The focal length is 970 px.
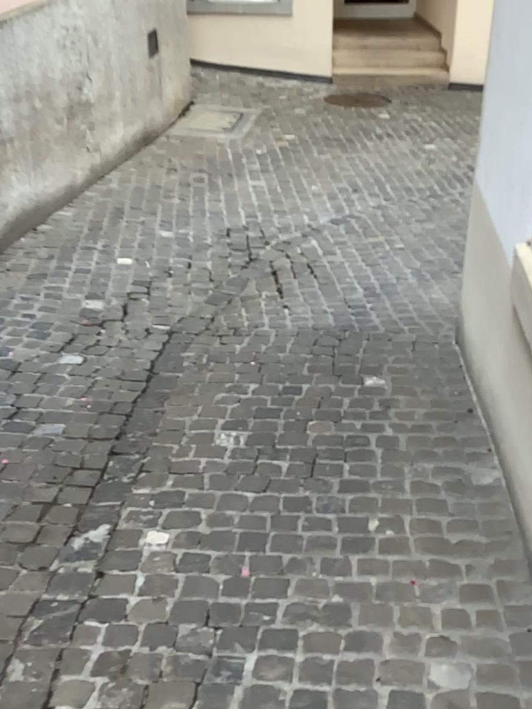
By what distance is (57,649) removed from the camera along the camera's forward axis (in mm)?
2354

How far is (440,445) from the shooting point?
3248 mm

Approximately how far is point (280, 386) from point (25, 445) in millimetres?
981

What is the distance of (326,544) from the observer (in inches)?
108

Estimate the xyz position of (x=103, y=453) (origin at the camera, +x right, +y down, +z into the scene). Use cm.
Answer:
(-54, 33, 326)

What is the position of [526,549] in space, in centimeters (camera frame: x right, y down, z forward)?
(71, 54, 262)

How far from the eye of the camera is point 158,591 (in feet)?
8.43

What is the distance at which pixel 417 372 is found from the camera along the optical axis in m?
3.82

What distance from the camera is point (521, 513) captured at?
8.69ft

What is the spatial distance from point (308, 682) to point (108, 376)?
6.20ft

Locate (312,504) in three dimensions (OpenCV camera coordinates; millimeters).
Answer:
(143, 456, 2946)

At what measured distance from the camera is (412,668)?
7.36 ft

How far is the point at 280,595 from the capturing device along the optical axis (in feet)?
8.32

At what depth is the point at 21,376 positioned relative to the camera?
3825 mm
